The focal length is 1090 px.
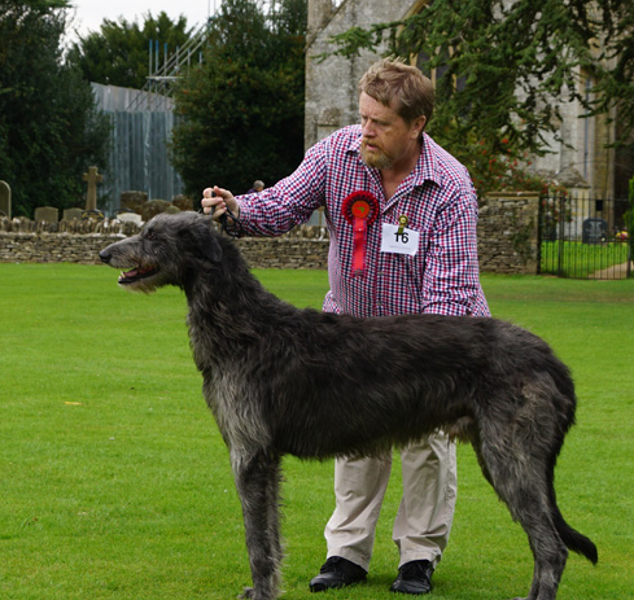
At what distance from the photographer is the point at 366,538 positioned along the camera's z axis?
17.1ft

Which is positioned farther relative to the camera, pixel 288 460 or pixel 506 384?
pixel 288 460

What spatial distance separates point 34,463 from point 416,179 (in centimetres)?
364

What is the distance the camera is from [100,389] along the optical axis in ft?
33.7

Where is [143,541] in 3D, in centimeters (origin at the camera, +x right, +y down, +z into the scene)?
(-91, 126, 572)

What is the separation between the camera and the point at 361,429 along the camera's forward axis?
4.71 m

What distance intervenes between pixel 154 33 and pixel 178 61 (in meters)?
12.8

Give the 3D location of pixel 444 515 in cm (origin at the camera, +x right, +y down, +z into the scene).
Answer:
(61, 103, 521)

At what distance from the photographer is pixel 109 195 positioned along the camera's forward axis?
154 feet

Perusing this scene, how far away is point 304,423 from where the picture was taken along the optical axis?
4.72m

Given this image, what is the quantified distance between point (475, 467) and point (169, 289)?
1582cm

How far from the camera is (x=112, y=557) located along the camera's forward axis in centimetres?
541

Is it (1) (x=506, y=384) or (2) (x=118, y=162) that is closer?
(1) (x=506, y=384)

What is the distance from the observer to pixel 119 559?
539 centimetres

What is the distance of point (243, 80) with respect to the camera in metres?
44.4

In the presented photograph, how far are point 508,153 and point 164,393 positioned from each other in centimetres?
1176

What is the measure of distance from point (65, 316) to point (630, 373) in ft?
28.1

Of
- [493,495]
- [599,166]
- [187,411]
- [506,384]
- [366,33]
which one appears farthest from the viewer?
[599,166]

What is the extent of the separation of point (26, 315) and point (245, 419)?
41.0 feet

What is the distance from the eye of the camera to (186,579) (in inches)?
201

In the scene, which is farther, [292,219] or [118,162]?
[118,162]

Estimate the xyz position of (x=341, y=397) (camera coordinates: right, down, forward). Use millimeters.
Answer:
(106, 417, 4691)

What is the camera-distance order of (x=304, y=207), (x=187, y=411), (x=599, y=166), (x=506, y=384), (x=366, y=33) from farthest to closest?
(x=599, y=166)
(x=366, y=33)
(x=187, y=411)
(x=304, y=207)
(x=506, y=384)
